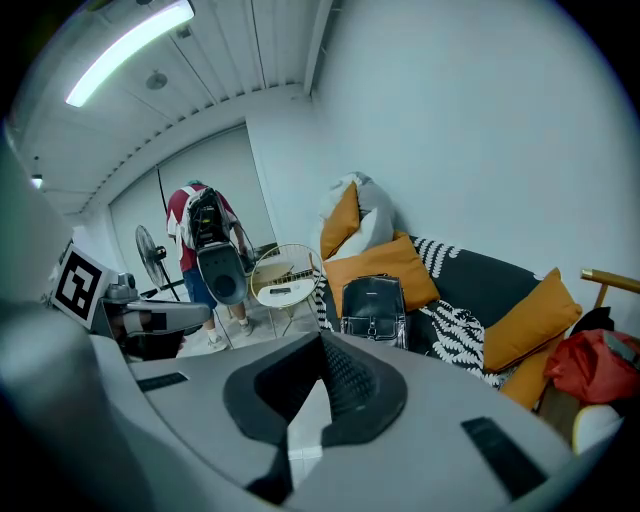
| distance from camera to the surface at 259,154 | 172 centimeters |
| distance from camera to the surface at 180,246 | 85 centimeters |
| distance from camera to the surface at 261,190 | 188 centimeters |
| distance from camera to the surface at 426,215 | 74 centimeters |
